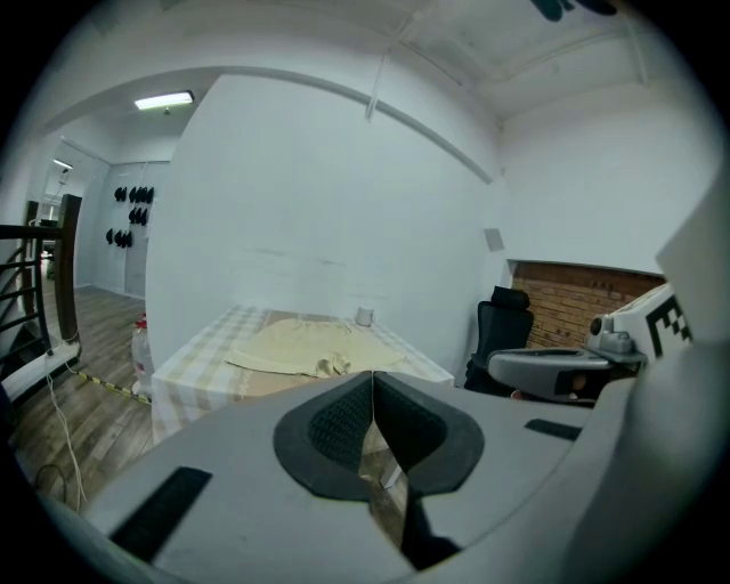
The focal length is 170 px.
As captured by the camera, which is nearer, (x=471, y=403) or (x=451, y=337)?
(x=471, y=403)

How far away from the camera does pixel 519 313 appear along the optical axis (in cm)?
115.0

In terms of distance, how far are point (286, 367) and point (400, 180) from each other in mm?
1112

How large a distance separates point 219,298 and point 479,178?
2.088 meters

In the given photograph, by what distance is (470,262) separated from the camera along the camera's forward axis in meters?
1.293

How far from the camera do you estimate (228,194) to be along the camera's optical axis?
0.627m

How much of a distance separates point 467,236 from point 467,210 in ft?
0.709

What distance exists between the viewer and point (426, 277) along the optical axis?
1.129 metres

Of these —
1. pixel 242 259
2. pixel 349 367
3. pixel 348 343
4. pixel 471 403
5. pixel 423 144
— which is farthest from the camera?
pixel 423 144

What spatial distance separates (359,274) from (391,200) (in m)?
0.483

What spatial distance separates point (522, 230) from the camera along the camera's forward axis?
112.5 centimetres

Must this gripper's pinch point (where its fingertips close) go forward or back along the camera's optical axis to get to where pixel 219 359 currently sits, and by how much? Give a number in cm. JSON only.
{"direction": "forward", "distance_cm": 22.2}

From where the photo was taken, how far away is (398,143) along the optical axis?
900mm

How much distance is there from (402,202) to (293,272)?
746 mm

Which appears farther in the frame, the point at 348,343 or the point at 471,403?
the point at 348,343

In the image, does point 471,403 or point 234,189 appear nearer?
point 471,403

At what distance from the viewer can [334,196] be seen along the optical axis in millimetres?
824

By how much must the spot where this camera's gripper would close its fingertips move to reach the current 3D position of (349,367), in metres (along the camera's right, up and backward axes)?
(-0.058, -0.156, -0.329)

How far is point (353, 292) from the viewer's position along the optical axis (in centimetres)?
94.8

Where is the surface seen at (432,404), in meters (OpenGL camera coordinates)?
(0.028, -0.049, -0.064)

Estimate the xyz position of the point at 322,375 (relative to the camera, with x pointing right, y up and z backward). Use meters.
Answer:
(-0.116, -0.216, -0.401)

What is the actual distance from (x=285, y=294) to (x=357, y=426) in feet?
2.755

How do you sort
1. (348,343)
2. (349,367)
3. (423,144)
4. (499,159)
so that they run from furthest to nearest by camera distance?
(499,159)
(423,144)
(348,343)
(349,367)

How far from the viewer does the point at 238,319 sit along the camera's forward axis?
58.1 cm

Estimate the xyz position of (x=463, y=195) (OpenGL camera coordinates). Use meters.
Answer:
(0.758, 0.755, -1.166)

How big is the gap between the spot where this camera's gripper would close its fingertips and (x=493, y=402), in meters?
0.071

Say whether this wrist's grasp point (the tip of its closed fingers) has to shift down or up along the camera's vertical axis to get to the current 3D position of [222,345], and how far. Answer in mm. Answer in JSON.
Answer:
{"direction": "down", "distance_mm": 104}
